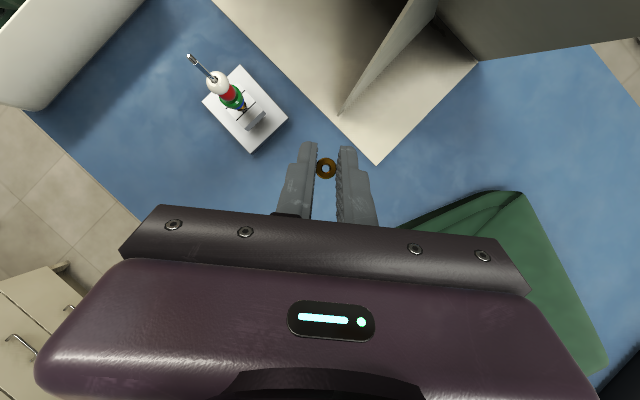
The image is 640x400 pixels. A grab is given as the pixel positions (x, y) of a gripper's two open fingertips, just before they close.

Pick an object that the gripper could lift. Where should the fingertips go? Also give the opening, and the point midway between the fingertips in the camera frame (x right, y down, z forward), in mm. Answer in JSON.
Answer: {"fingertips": [[197, 87], [218, 63]], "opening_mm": 26, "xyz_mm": [-93, -104, 205]}

